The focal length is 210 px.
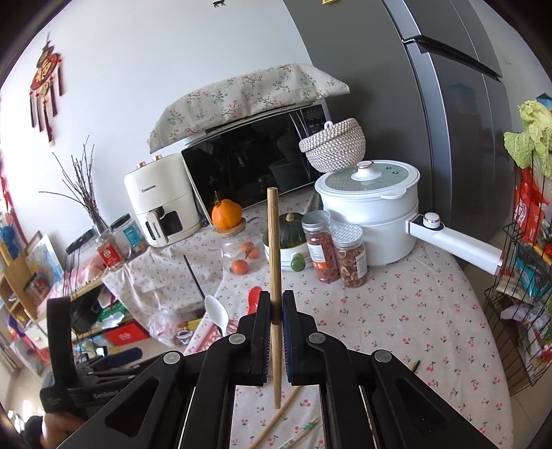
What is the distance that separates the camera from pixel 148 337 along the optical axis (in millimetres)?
871

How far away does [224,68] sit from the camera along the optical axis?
0.663 meters

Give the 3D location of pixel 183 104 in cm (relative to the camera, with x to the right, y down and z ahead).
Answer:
(-25.5, -37.2, 44.2)

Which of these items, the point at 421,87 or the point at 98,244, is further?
the point at 98,244

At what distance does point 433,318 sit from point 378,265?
178mm

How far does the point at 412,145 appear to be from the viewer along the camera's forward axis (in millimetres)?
483

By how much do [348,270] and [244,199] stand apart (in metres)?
0.384

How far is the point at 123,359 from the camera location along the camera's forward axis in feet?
0.643

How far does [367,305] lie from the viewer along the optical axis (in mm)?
359

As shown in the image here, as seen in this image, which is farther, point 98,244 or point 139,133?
point 139,133

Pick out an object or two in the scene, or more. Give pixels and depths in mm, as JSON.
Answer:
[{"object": "wooden chopstick", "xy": [274, 242], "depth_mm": 129}, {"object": "microwave", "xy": [248, 169], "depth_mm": 591}]

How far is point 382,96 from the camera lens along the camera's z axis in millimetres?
485

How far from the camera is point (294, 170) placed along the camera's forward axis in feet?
2.072

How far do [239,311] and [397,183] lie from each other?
419 millimetres

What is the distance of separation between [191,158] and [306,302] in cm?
48.1

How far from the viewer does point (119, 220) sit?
625mm

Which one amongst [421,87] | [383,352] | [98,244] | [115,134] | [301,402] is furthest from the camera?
[115,134]

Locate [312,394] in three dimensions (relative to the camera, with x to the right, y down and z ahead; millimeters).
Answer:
(51, 224, 254)
